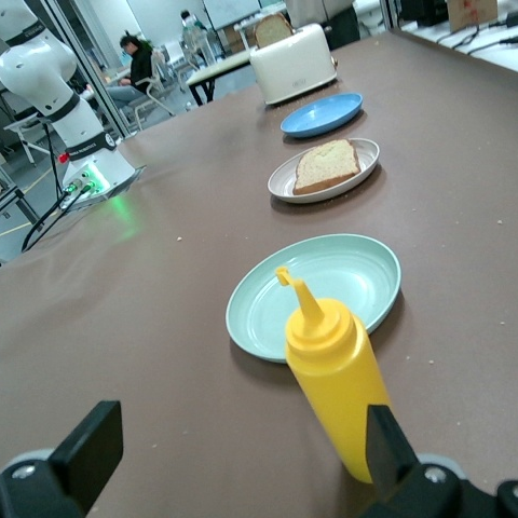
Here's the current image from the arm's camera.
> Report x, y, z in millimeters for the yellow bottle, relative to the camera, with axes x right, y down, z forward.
(27, 47, 213)
